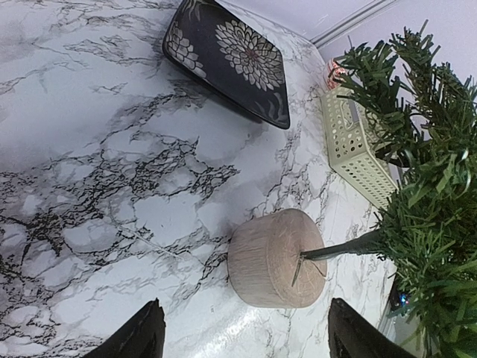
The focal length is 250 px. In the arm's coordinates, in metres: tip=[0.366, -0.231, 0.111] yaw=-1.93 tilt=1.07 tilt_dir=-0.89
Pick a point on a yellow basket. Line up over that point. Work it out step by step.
Yellow basket: pixel (353, 160)
Where the gripper would land: (149, 300)
Error right in the picture ≈ 0.309 m
Error up in the picture ≈ 0.214 m
Picture right, in the arm's axes = (cos(yaw), sin(yaw)) = (cos(-1.93), sin(-1.93)) = (-0.352, -0.936)
Picture up, in the arm's axes = (-sin(yaw), cos(yaw)) = (0.936, -0.352)
Move = error right × picture right + error up × picture up = 0.309 × (-0.352, -0.936) + 0.214 × (0.936, -0.352) = (0.092, -0.365) m
Goal = tip + move = (0.366, -0.231) + (0.092, -0.365) = (0.458, -0.596) m
Distance to move = √(0.092² + (-0.365)²) = 0.376 m
Already lined up (within 0.02 m)? 0.376 ≥ 0.02, so no
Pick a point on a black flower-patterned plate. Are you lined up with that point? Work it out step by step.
Black flower-patterned plate: pixel (224, 54)
Where the gripper would land: (149, 300)
Error right in the picture ≈ 0.052 m
Error up in the picture ≈ 0.302 m
Picture right, in the arm's axes = (cos(yaw), sin(yaw)) = (cos(-1.93), sin(-1.93)) = (-0.352, -0.936)
Picture up, in the arm's axes = (-sin(yaw), cos(yaw)) = (0.936, -0.352)
Move = error right × picture right + error up × picture up = 0.052 × (-0.352, -0.936) + 0.302 × (0.936, -0.352) = (0.264, -0.155) m
Goal = tip + move = (0.366, -0.231) + (0.264, -0.155) = (0.630, -0.386) m
Distance to move = √(0.264² + (-0.155)²) = 0.306 m
Lined up (within 0.02 m)? 0.306 ≥ 0.02, so no
